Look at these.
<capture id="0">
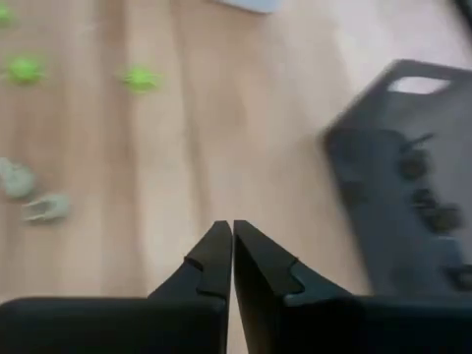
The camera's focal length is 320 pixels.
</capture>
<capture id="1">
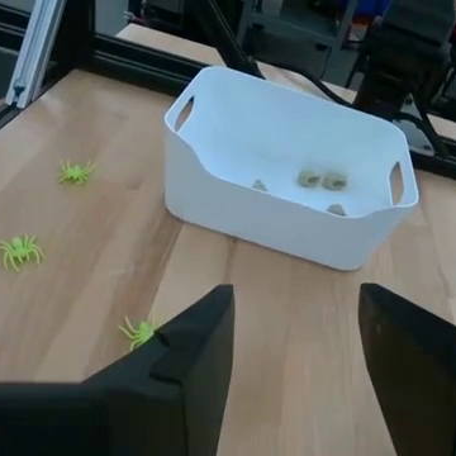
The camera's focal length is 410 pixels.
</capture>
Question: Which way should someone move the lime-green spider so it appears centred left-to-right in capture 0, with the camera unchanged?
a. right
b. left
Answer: a

